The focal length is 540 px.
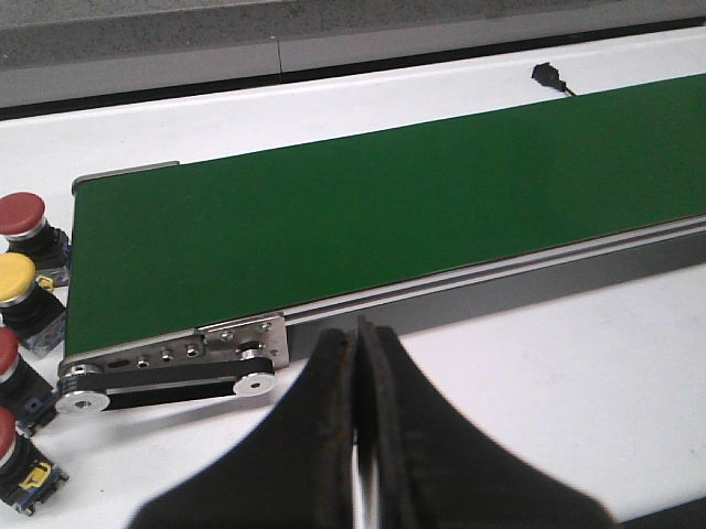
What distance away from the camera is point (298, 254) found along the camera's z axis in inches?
14.36

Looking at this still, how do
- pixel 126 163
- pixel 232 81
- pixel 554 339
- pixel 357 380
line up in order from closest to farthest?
1. pixel 357 380
2. pixel 554 339
3. pixel 126 163
4. pixel 232 81

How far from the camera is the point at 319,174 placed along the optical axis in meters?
0.414

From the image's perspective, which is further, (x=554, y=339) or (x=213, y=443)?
(x=554, y=339)

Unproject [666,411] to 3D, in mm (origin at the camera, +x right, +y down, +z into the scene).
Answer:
(212, 116, 370)

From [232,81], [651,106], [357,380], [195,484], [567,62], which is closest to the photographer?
[195,484]

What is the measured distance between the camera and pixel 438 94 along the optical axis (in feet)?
1.935

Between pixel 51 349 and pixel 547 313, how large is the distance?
37.0cm

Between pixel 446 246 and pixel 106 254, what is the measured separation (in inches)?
9.00

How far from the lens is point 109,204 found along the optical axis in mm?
392

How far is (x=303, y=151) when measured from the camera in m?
0.429

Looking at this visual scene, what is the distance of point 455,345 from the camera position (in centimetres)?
40.0

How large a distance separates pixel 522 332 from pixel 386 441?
35.5cm

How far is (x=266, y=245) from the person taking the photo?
36.9 cm

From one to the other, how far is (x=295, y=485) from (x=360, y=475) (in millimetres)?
56

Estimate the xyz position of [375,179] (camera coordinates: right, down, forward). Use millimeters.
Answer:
(16, -47, 411)

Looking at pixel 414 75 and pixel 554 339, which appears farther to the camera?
pixel 414 75

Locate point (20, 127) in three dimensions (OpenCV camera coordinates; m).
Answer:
(-0.333, -0.113, 0.545)

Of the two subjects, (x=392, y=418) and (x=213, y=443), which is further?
(x=213, y=443)

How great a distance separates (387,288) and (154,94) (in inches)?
14.80

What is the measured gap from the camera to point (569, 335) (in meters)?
0.406

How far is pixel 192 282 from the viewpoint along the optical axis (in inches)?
13.76

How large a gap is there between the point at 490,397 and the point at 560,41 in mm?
472
